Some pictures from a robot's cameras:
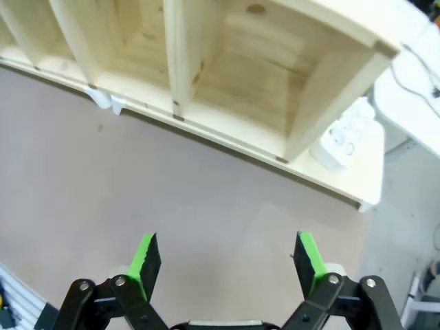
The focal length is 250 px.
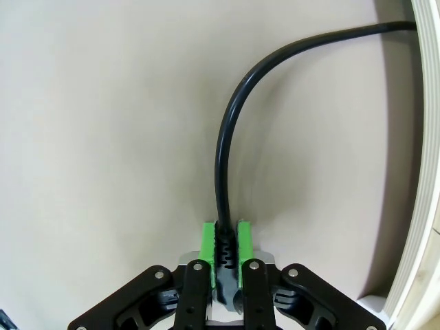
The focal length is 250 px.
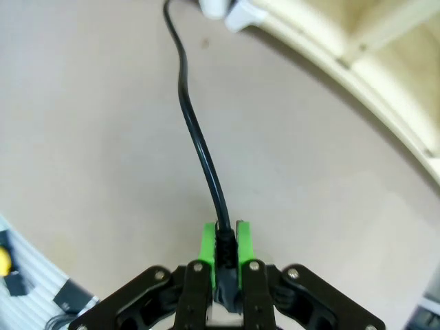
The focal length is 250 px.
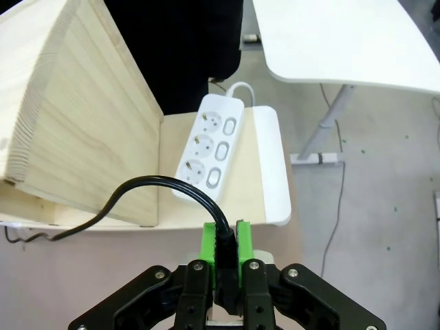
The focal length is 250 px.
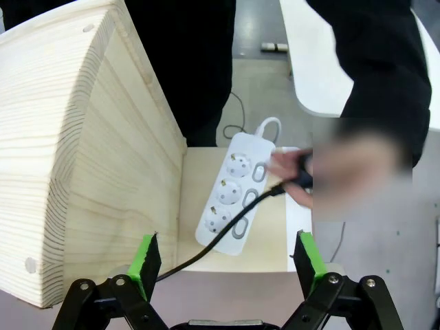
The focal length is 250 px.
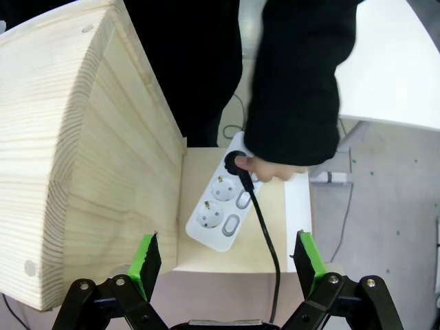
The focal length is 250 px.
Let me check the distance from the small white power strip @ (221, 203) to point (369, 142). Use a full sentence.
The vector from the small white power strip @ (221, 203) to point (369, 142) has a length of 139.1 cm.

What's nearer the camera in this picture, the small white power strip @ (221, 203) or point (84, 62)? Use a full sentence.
Of the small white power strip @ (221, 203) and point (84, 62), the camera is closer to point (84, 62).

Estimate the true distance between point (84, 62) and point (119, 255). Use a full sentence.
The real-world distance between point (84, 62) and point (119, 255) is approximately 13.6 cm.

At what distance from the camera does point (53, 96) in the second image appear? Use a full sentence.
The camera sees point (53, 96) in the second image at a depth of 12.0 cm.

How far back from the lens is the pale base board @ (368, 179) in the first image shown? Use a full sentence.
From where the picture was taken, the pale base board @ (368, 179) in the first image shown is about 43.0 cm away.

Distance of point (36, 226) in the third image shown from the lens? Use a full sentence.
The camera sees point (36, 226) in the third image shown at a depth of 26.3 cm.

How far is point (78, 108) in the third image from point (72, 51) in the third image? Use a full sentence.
The segment joining point (78, 108) in the third image and point (72, 51) in the third image has a length of 9.2 cm.

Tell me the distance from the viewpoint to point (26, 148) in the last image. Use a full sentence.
The camera sees point (26, 148) in the last image at a depth of 10.0 cm.

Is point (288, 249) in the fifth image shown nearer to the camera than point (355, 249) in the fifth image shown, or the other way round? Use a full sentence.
Between point (355, 249) in the fifth image shown and point (288, 249) in the fifth image shown, the lens is nearest to point (288, 249) in the fifth image shown.

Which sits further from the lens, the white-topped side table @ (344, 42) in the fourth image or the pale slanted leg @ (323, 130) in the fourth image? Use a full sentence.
Depth comparison of the pale slanted leg @ (323, 130) in the fourth image and the white-topped side table @ (344, 42) in the fourth image: the farther is the pale slanted leg.

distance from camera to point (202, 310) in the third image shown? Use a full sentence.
The range from the camera to point (202, 310) in the third image shown is 7.8 cm.

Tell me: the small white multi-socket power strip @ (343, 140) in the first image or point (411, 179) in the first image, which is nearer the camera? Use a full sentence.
Out of the small white multi-socket power strip @ (343, 140) in the first image and point (411, 179) in the first image, closest to the camera is the small white multi-socket power strip @ (343, 140) in the first image.

